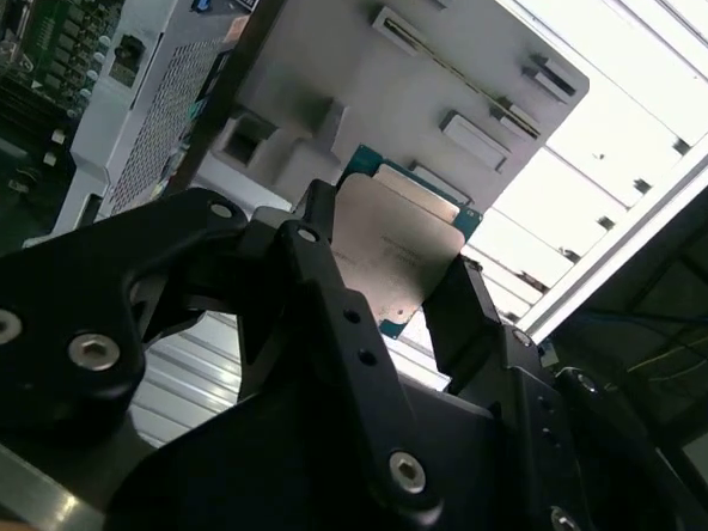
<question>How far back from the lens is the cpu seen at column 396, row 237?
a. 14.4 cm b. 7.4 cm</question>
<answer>a</answer>
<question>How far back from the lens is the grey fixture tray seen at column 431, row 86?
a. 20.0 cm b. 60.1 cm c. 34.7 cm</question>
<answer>c</answer>
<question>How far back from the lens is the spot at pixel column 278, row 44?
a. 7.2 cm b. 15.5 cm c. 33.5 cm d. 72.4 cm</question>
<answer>c</answer>
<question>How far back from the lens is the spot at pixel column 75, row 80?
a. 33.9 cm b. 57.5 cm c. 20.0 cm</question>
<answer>a</answer>
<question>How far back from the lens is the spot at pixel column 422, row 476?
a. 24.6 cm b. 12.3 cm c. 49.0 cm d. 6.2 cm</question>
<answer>d</answer>
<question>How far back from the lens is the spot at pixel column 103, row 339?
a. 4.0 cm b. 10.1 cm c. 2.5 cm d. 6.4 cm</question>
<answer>d</answer>
